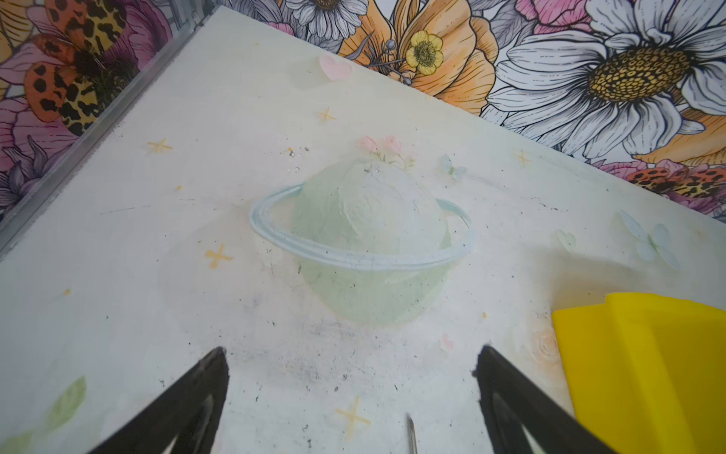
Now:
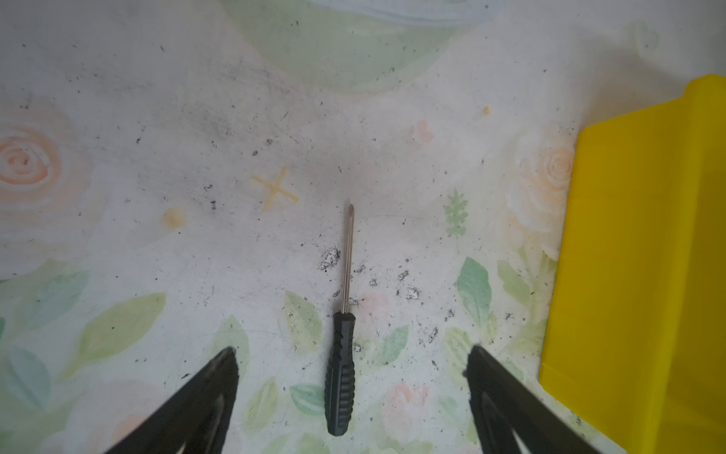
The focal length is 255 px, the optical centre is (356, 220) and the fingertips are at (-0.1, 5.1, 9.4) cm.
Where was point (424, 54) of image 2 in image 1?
[434, 285]
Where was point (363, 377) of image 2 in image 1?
out of view
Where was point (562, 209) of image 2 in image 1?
[564, 381]
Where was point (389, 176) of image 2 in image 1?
[431, 384]
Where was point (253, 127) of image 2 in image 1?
[333, 368]
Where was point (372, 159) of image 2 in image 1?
[417, 372]
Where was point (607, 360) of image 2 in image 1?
out of view
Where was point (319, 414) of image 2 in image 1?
out of view
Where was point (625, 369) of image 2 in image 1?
out of view
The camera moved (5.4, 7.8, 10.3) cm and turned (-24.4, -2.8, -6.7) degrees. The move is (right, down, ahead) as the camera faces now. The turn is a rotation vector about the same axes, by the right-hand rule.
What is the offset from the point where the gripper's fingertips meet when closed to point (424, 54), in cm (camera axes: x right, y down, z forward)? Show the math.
Same point in image 1: (434, 285)
Lens distortion: small, but non-square pixels can throw off triangulation
Depth ≈ 20.7 cm
Right of the camera ≈ 5.6 cm
Down from the camera ≈ -12.6 cm
Offset = (right, down, depth) - fingertips = (5.6, -12.6, 20.7) - (-0.1, 5.1, 9.4) = (5.7, -17.7, 11.3) cm
Between the fingers? no
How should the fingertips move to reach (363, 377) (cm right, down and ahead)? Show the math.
Same point in image 1: out of view, so can't triangulate
Depth ≈ 19.5 cm
Right of the camera ≈ 0.6 cm
Down from the camera ≈ 11.3 cm
Offset = (right, down, depth) - fingertips = (0.6, 11.3, 19.5) - (-0.1, 5.1, 9.4) = (0.7, 6.2, 10.1) cm
Between the fingers? no
